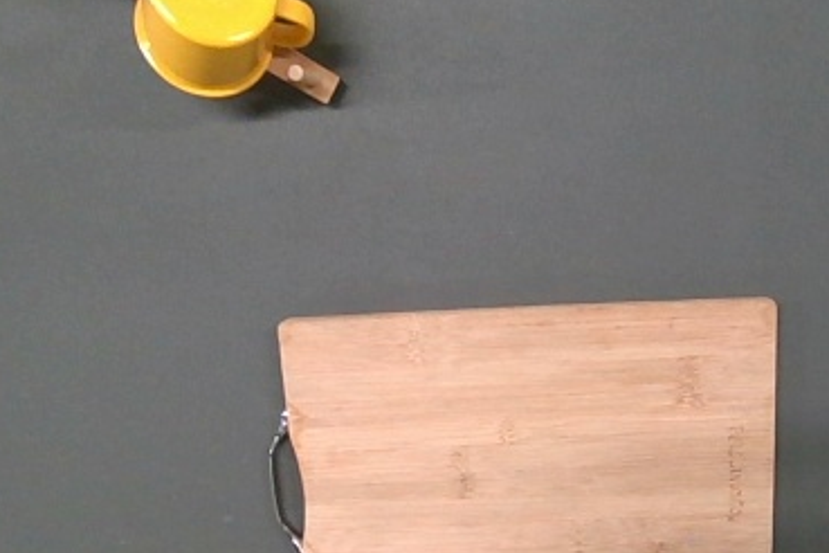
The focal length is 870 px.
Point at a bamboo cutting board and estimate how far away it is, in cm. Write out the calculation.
Pixel: (526, 473)
Edges: (305, 482), (772, 464)
Apparent size = √((772 - 305)² + (482 - 464)²) = 467 px
Actual size ≈ 32.2 cm
Distance = focal length · actual size / apparent size = 870 · 32.2 / 467 = 60.0 cm
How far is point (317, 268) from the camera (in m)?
0.585
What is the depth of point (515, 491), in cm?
60.5
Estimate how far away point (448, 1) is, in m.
0.544
